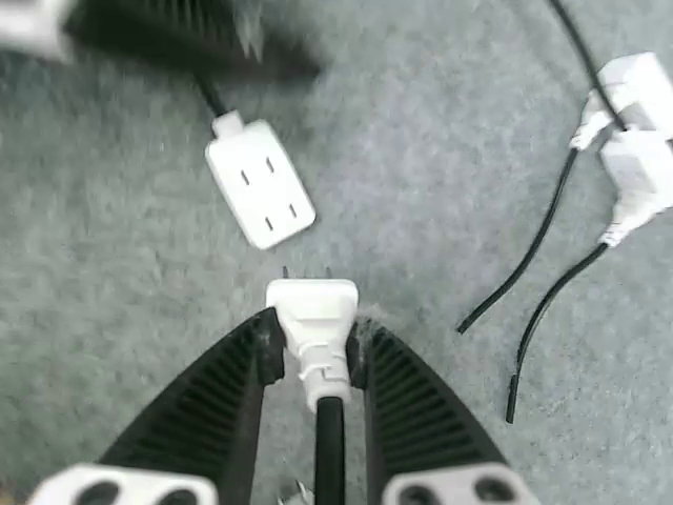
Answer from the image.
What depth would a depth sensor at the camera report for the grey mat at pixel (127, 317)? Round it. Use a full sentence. In this image, the depth of the grey mat at pixel (127, 317) is roughly 0.21 meters.
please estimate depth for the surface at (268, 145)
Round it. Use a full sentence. From where the picture was taken, the surface at (268, 145) is about 0.20 meters away.
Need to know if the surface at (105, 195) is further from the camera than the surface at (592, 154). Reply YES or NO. NO
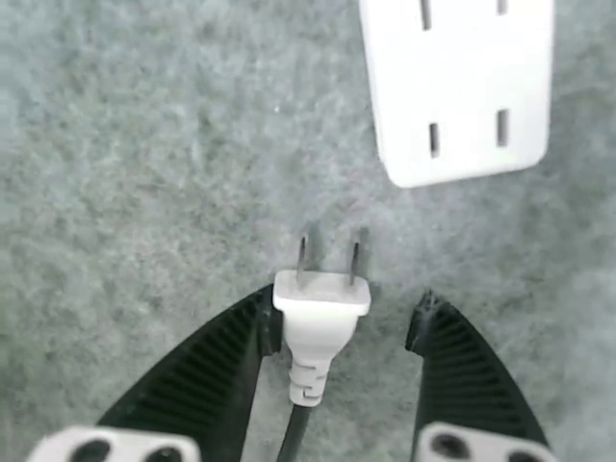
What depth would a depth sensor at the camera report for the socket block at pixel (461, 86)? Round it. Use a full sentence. In this image, the depth of the socket block at pixel (461, 86) is roughly 0.08 meters.
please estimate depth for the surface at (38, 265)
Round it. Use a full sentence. From where the picture was taken, the surface at (38, 265) is about 0.12 meters away.
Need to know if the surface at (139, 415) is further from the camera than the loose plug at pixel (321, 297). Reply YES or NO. NO
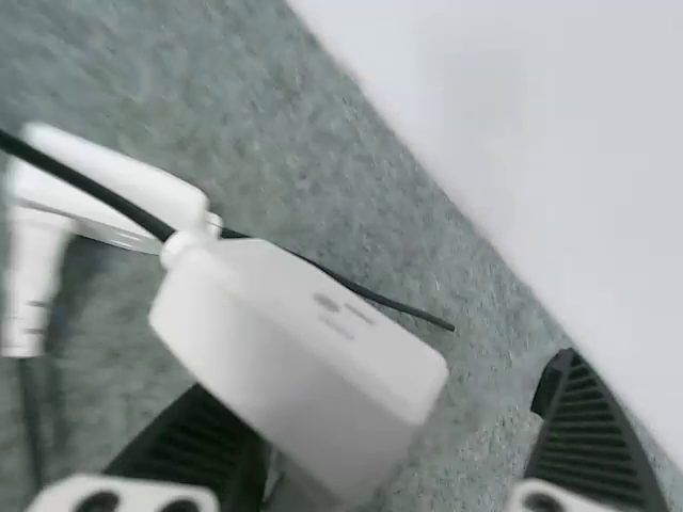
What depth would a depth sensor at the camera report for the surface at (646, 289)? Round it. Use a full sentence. In this image, the depth of the surface at (646, 289) is roughly 0.27 meters.
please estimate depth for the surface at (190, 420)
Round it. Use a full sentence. From where the picture was taken, the surface at (190, 420) is about 0.09 meters away.
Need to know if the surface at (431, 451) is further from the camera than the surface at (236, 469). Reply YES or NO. YES
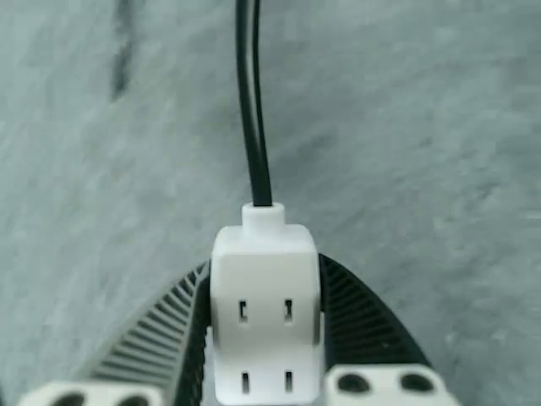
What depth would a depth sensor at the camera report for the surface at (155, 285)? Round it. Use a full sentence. In this image, the depth of the surface at (155, 285) is roughly 0.23 meters.
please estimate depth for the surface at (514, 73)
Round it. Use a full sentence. From where the picture was taken, the surface at (514, 73) is about 0.19 meters away.
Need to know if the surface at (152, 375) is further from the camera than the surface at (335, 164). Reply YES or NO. NO
